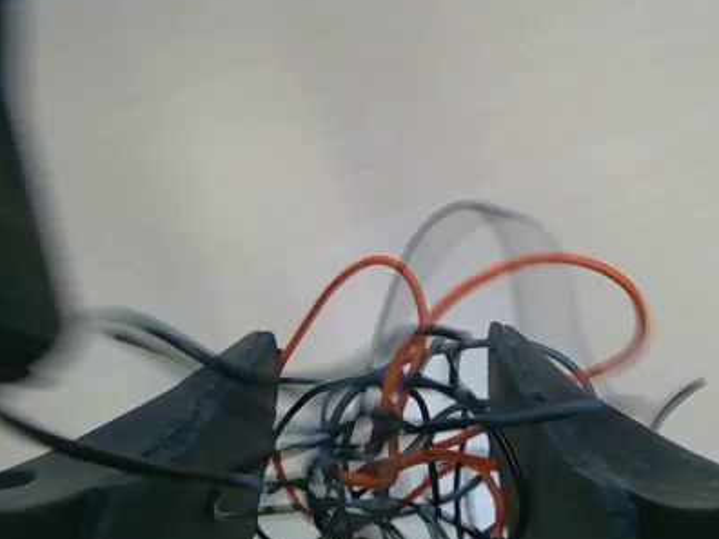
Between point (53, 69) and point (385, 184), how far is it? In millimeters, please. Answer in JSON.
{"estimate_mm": 247}
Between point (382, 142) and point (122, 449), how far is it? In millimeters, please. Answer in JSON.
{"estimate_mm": 313}
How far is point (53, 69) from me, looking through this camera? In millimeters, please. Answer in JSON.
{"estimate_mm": 467}
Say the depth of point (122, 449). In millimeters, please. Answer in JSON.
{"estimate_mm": 87}
